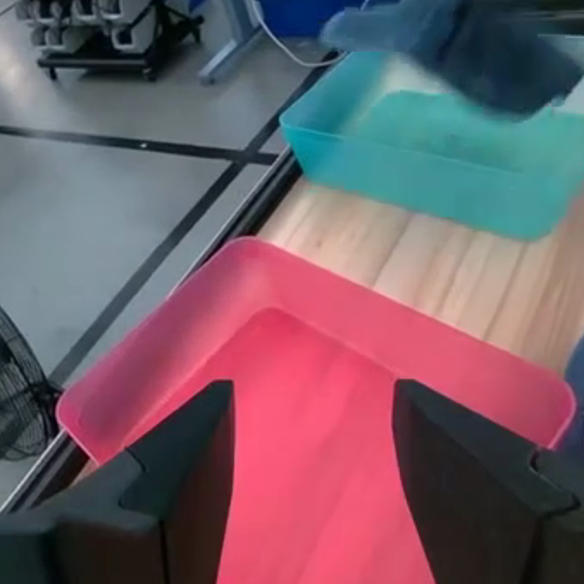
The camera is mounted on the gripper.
The axial distance from the jaws to the red bin located at column 297, row 410 is 24.2 cm.
